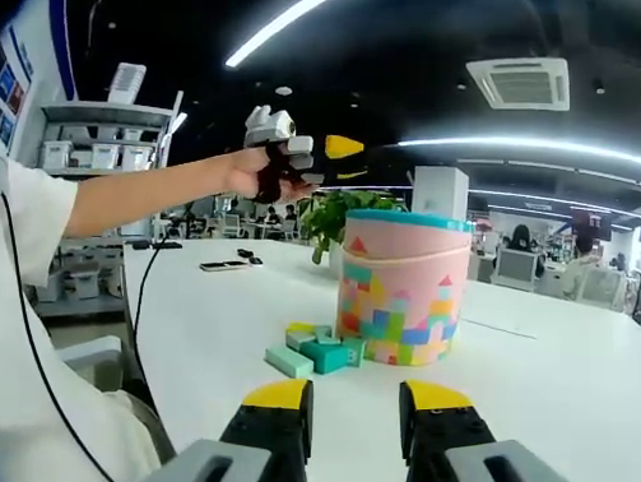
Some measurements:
Depth comparison between the spot at pixel column 458, row 384 and the spot at pixel column 149, row 291: which is farther? Reply in plain English.
Answer:
Looks like the spot at pixel column 149, row 291.
Between the spot at pixel column 143, row 248 and the spot at pixel column 544, row 370, which is nearer the lens? Reply in plain English.
Answer:
Pretty sure it's the spot at pixel column 544, row 370.
Estimate the camera's range to the spot at pixel column 414, row 320. Reply in plain English.
Answer:
Roughly 0.315 metres.
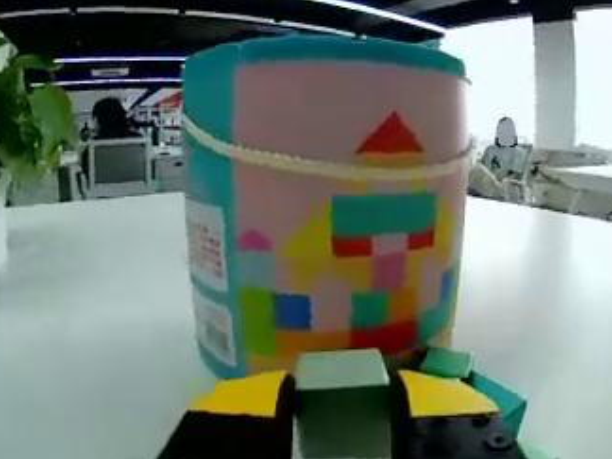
Depth comparison between the spot at pixel column 488, row 121 and the spot at pixel column 274, row 299: which is farther? Reply in plain English.
Answer:
Looks like the spot at pixel column 488, row 121.
Between the spot at pixel column 414, row 335 and the spot at pixel column 531, row 50, which is nearer the lens? Reply in plain English.
Answer:
Pretty sure it's the spot at pixel column 414, row 335.
Estimate the camera's range to the spot at pixel column 280, row 227. Reply in plain English.
Answer:
Roughly 0.194 metres.
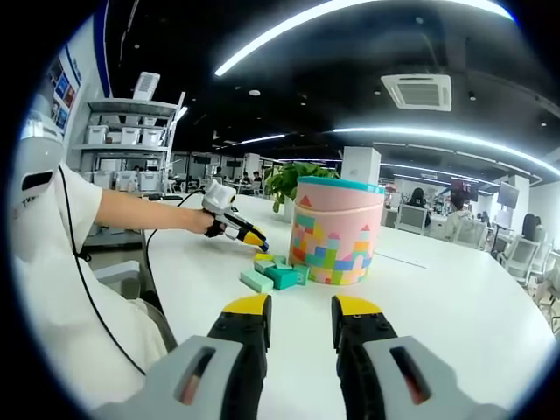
Depth comparison between the spot at pixel column 221, row 327 and the spot at pixel column 145, row 218: which is farther? Reply in plain English.
Answer:
Looks like the spot at pixel column 145, row 218.
Between the spot at pixel column 424, row 104 and the spot at pixel column 250, row 87, which is nearer the lens? Reply in plain English.
Answer:
Pretty sure it's the spot at pixel column 424, row 104.
Estimate the camera's range to the spot at pixel column 371, row 301. Reply in plain English.
Answer:
Roughly 0.283 metres.
